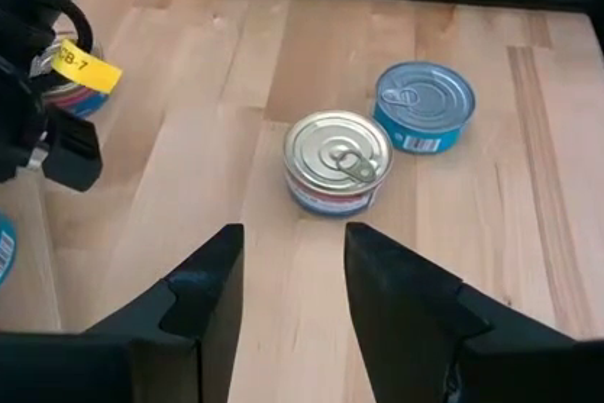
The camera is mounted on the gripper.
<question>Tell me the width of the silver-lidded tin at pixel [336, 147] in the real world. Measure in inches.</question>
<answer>3.2</answer>
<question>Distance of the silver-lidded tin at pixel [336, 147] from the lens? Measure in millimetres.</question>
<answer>371</answer>
